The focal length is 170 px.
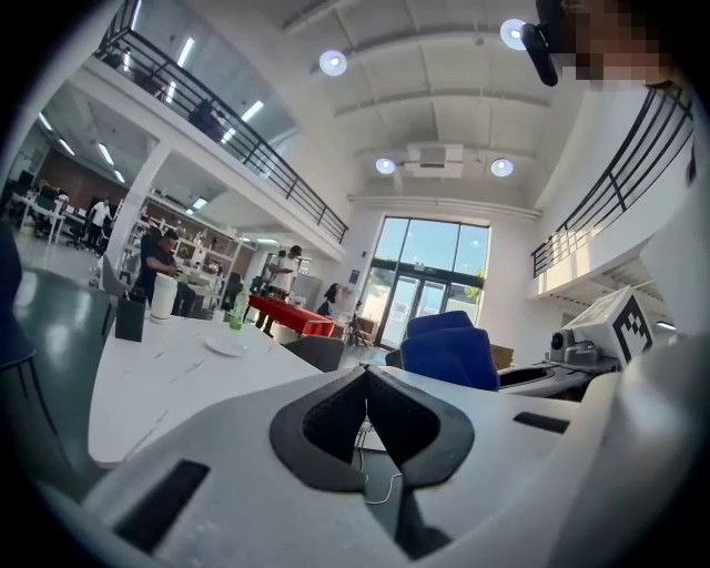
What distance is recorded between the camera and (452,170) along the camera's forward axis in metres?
3.79

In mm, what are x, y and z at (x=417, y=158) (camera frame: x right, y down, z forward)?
(1545, -3460, 3863)

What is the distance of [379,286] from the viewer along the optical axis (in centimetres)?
536.5

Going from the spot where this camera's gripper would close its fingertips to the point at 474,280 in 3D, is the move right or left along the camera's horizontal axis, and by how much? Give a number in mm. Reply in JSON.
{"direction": "right", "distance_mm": 3165}

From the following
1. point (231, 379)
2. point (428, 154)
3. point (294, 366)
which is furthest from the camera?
point (428, 154)

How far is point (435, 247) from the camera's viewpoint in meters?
4.96

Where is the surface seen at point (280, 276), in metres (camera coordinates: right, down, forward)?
(-1.354, -0.118, 2.646)

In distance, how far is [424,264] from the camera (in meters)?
4.99

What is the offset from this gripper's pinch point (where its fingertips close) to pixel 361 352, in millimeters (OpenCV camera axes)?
(-13, 1718, 4056)

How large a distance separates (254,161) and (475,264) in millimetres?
6236

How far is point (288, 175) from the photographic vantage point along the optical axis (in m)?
3.52

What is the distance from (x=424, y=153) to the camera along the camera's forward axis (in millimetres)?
3455

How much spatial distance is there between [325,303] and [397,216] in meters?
3.93

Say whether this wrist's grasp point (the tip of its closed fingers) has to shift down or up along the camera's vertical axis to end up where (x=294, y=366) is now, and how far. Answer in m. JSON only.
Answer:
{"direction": "down", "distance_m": 0.279}

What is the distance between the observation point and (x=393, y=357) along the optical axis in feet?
5.34

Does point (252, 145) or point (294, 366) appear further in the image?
point (252, 145)

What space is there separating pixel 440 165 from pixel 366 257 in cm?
341.1

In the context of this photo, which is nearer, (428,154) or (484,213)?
(428,154)

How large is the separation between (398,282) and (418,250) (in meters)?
1.23

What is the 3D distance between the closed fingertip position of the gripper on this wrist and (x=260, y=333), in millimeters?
924

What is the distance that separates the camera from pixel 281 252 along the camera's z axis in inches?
109.61

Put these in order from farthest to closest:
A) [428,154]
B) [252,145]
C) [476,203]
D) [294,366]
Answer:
1. [476,203]
2. [428,154]
3. [252,145]
4. [294,366]

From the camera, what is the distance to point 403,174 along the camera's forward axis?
5.03 metres

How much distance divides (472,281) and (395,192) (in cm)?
381.6

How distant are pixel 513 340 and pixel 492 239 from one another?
9.194 feet

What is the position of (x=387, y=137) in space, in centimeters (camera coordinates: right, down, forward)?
(76.8, -428.6, 395.3)

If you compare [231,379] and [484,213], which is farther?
[484,213]
